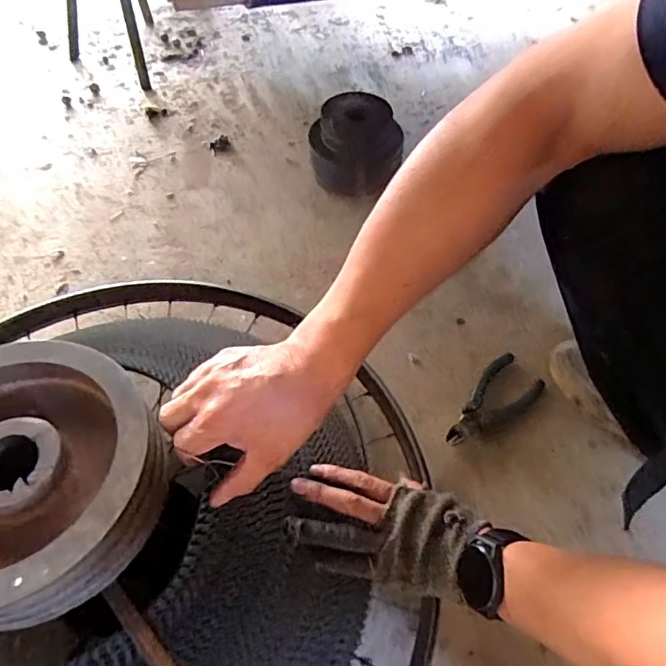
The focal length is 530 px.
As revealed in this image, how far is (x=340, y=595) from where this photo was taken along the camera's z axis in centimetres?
47.0

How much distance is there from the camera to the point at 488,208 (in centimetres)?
35.4

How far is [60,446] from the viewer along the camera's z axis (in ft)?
1.31

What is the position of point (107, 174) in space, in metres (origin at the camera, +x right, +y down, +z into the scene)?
(-0.392, -0.276, 0.943)

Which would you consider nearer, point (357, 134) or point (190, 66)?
point (357, 134)

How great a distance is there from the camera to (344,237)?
29.96 inches

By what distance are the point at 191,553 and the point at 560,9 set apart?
150.6 centimetres

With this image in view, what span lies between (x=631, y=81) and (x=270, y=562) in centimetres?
41.6

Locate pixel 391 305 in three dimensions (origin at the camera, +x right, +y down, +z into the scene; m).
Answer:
(0.042, -0.020, 0.374)

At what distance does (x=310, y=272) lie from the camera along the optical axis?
2.542 feet

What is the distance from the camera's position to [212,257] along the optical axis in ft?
2.71

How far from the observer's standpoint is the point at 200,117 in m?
1.03

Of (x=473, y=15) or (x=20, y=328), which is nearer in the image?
(x=20, y=328)

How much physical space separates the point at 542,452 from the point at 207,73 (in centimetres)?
98.7

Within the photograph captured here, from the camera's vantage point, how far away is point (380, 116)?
0.85 m

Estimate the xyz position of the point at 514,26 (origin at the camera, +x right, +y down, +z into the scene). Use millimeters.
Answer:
(446, -752, 1283)

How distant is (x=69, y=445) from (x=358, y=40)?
44.21 inches

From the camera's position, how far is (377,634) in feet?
1.81

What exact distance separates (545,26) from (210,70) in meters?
0.84

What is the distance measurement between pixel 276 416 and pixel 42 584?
0.17 metres

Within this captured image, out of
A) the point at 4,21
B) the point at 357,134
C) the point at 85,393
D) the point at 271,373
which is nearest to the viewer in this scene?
the point at 271,373

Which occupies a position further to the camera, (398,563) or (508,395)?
(508,395)

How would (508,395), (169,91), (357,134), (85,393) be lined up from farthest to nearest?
(169,91) → (357,134) → (508,395) → (85,393)
